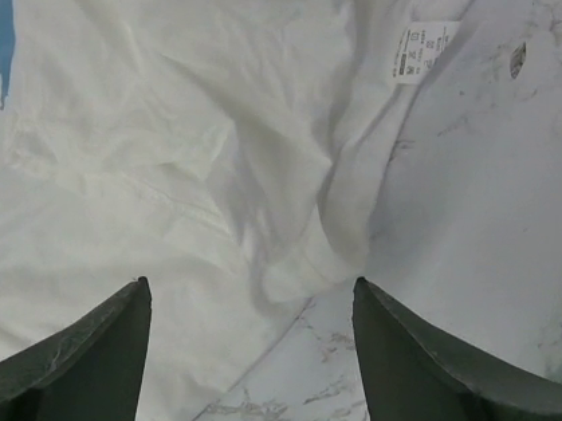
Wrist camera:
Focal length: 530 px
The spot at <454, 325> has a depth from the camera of 245 mm.
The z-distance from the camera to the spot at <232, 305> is 244 mm.
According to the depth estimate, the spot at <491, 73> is 223 mm from the camera.
